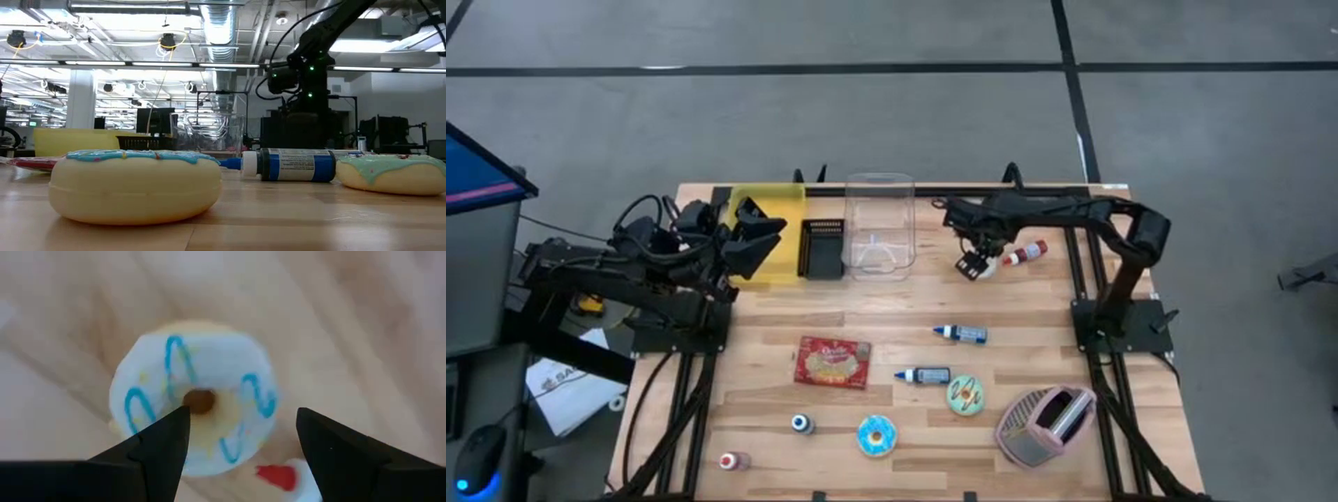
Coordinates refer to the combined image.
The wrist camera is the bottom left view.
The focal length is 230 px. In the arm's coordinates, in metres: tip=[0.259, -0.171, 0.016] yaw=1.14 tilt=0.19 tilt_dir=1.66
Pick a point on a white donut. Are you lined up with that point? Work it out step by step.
White donut: pixel (195, 422)
Going straight down, the gripper lands at: (232, 394)
Gap right in the image ≈ -0.023 m
Gap up in the image ≈ -0.007 m
Image right, in the arm's axes = (cos(yaw), sin(yaw)) = (cos(1.14), sin(1.14)) = (0.418, 0.909)
Image up, in the arm's axes = (-sin(yaw), cos(yaw)) = (-0.909, 0.418)
Move = gap right × image right + gap up × image up = -0.023 × (0.418, 0.909) + (-0.007) × (-0.909, 0.418) = (-0.003, -0.024) m
Target = tip + move = (0.259, -0.171) + (-0.003, -0.024) = (0.256, -0.195) m
Length of the move = √((-0.003)² + (-0.024)²) = 0.024 m
Lined up (within 0.02 m)? 0.024 ≥ 0.02, so no
